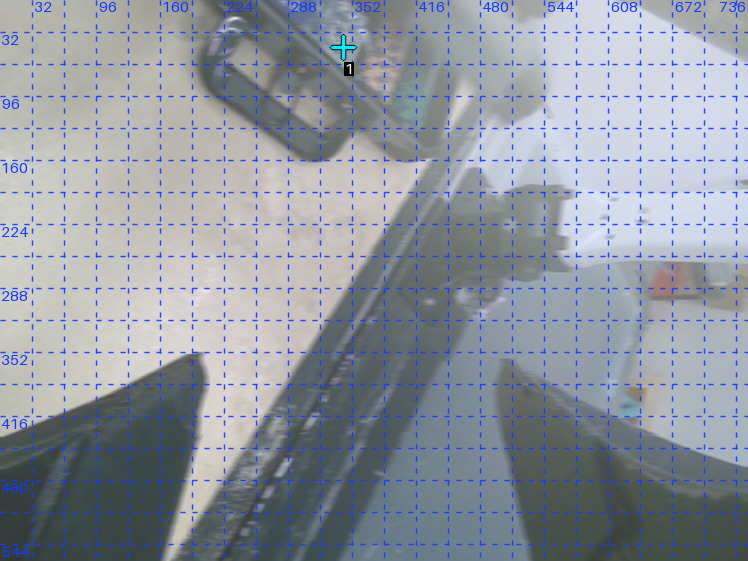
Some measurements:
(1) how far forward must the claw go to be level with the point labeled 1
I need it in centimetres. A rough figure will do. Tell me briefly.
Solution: About 37 cm, forward only.
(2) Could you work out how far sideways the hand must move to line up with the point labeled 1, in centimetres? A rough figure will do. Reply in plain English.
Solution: 2 cm to the left to line up with the point labeled 1.
